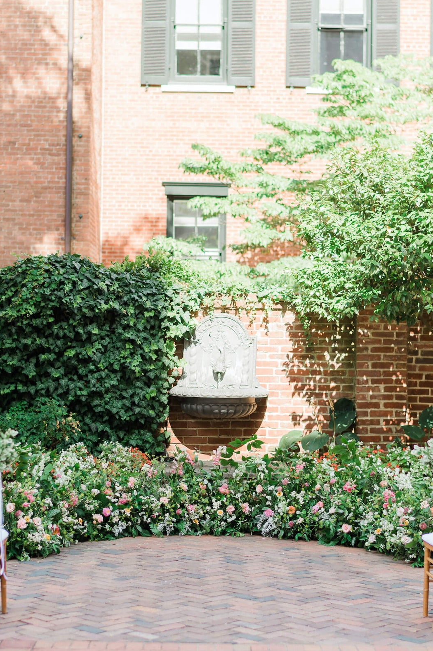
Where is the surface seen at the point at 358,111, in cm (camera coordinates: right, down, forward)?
(198, -297, 1202)

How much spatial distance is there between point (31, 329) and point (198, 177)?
5.70 meters

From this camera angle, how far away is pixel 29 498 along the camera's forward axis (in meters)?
6.73

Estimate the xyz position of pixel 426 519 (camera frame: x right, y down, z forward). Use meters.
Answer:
(1.67, 1.55, 6.79)

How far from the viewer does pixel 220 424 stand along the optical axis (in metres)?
9.95

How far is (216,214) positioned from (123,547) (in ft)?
21.1

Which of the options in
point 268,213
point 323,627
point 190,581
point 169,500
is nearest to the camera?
point 323,627

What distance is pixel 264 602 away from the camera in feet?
18.0

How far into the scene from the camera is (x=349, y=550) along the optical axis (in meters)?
7.27

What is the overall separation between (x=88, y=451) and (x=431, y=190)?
4425mm

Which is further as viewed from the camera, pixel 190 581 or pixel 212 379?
pixel 212 379

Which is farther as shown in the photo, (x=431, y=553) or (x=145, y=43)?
(x=145, y=43)

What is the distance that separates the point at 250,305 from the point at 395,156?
323 centimetres

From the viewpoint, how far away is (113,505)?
7.63 metres

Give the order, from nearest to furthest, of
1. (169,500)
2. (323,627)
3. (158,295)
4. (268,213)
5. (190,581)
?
1. (323,627)
2. (190,581)
3. (169,500)
4. (158,295)
5. (268,213)

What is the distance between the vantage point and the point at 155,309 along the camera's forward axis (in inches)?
371

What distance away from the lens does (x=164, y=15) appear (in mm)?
14073

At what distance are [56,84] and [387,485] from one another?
8.41 m

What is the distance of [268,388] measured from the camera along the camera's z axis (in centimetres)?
999

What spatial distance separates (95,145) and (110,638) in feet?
32.9

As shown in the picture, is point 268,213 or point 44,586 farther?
point 268,213

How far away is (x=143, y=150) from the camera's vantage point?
1391 centimetres

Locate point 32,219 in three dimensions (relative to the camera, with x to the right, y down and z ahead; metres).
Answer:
(-2.77, -1.60, 12.92)
